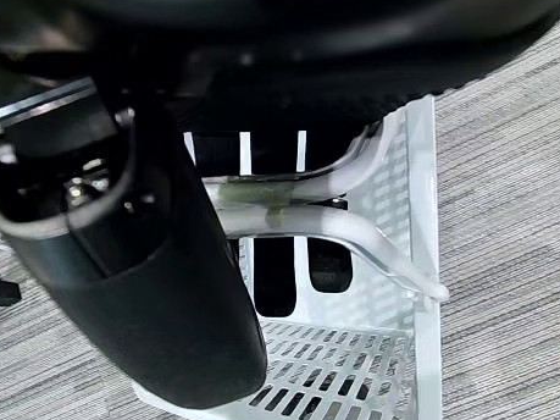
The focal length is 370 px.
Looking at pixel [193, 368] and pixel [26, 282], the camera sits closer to pixel [193, 368].
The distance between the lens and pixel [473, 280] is 579 millimeters.
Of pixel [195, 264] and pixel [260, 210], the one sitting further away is pixel [260, 210].
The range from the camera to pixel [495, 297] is 568 millimeters.
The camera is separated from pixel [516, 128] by 636 millimeters.
